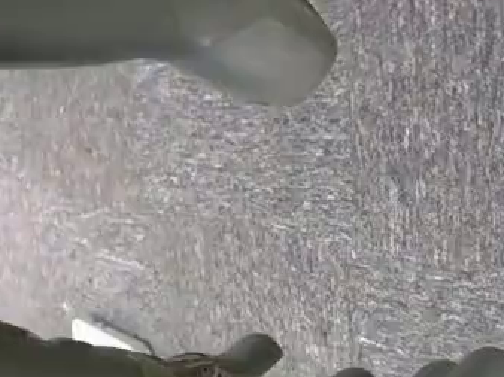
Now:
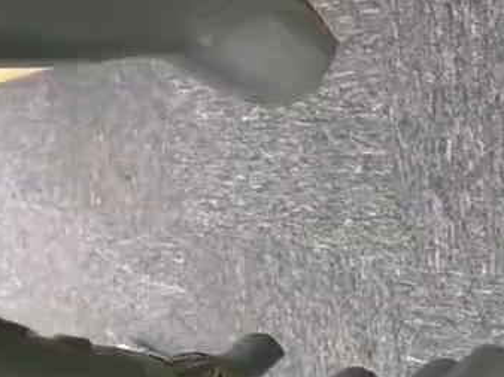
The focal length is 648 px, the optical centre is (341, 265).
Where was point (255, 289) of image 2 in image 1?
[214, 268]
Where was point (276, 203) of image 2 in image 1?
[237, 183]
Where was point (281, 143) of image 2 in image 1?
[242, 124]
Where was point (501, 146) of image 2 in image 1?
[456, 137]
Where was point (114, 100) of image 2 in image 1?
[76, 73]
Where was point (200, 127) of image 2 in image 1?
[163, 103]
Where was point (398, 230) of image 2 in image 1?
[355, 214]
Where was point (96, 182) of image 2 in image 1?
[55, 154]
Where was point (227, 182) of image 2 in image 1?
[188, 160]
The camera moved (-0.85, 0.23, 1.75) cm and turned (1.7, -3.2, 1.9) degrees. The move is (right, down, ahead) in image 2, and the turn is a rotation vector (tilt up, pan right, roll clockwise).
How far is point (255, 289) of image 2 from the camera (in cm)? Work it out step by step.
Same point in image 1: (214, 268)
Lens distortion: small
Without the rotation = (214, 268) rotated by (-1.7, 3.2, -1.9) degrees = (252, 291)
Disparity in x = 252 − 255 = -3 px, too small to triangulate
Depth by eye ≈ 104.9 cm
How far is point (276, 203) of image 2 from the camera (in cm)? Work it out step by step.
Same point in image 1: (237, 183)
Lens distortion: small
Without the rotation = (237, 183) rotated by (-1.7, 3.2, -1.9) degrees = (272, 206)
Disparity in x = 272 − 276 = -4 px, too small to triangulate
Depth by eye ≈ 96.1 cm
